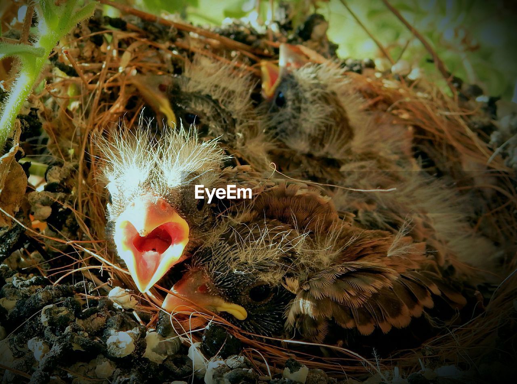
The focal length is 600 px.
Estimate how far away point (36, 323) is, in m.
0.107
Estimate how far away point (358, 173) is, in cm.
15.3
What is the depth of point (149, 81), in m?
0.142
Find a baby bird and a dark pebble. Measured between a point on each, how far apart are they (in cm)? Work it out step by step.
Baby bird: at (309, 273), depth ≈ 12.1 cm
Dark pebble: at (219, 342), depth ≈ 11.1 cm
Difference in the image plane ≈ 2.1 cm
Depth difference = 12.1 − 11.1 = 1.0 cm
Straight-line distance = √(difference in the image plane² + depth difference²) = √(2.1² + 1.0²) = 2.3 cm
